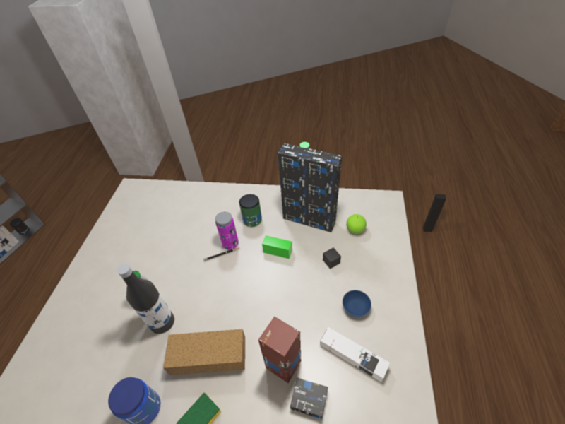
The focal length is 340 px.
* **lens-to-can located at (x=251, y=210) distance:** 48 in
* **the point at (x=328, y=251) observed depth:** 45 in
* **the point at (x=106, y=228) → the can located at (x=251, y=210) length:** 23 in
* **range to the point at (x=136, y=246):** 49 in
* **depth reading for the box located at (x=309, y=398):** 34 in
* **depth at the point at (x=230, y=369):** 37 in
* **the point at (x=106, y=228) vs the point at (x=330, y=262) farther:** the point at (x=106, y=228)
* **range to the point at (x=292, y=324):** 41 in
